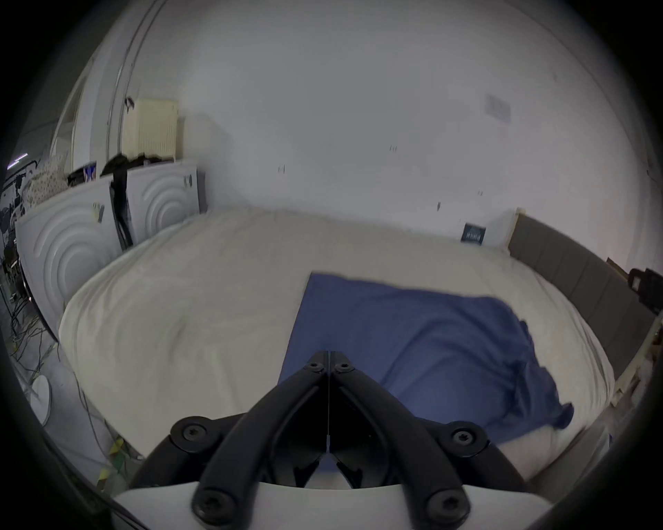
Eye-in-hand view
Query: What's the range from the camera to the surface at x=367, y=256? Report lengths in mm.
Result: 666 millimeters
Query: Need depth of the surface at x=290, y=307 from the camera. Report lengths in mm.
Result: 407 millimeters
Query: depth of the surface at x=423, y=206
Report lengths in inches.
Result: 41.8 inches
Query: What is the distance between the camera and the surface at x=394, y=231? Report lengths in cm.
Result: 101.1 centimeters
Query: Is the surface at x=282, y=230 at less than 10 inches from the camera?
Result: no
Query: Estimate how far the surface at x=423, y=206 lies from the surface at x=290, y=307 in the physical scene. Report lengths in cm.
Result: 101.7 centimeters
